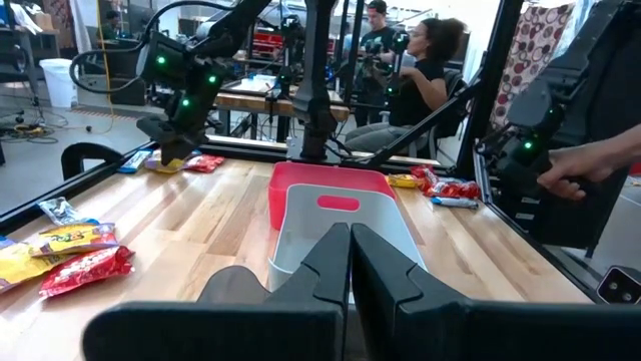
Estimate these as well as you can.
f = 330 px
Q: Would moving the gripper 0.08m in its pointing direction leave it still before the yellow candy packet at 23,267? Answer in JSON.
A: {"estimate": true}
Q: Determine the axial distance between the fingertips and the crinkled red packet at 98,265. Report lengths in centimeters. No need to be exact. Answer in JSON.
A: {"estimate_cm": 19}
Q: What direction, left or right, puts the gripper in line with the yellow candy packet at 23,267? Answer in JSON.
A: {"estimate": "left"}
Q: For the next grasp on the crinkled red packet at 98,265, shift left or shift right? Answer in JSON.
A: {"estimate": "left"}
